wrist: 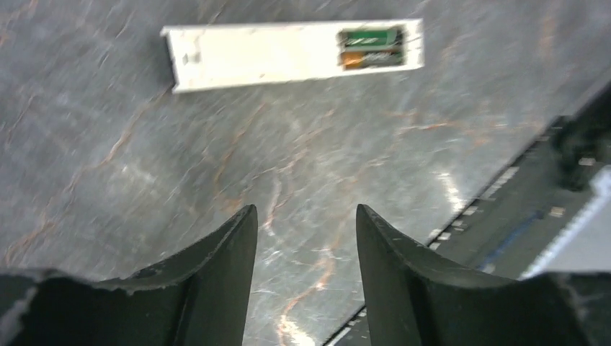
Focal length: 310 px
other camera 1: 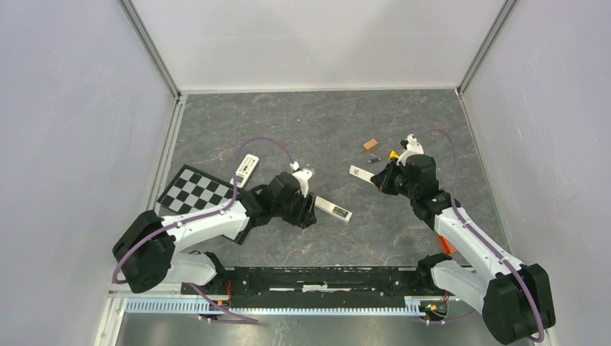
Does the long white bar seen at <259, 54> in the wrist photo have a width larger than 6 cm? No.
